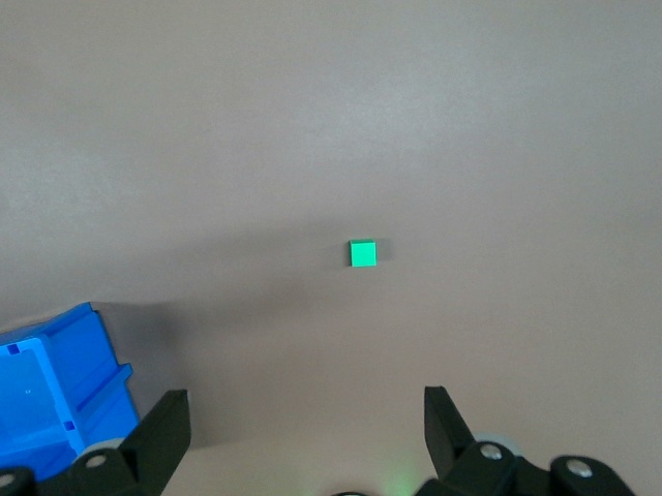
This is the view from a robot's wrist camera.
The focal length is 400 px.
In this image, the green cube sits on the gripper's right.
The forward distance from the fingertips along the gripper's pointing direction to the green cube is 42.2 centimeters.
Viewed through the wrist-mounted camera, the green cube is displaced vertically from the gripper's boresight by 1.3 centimeters up.
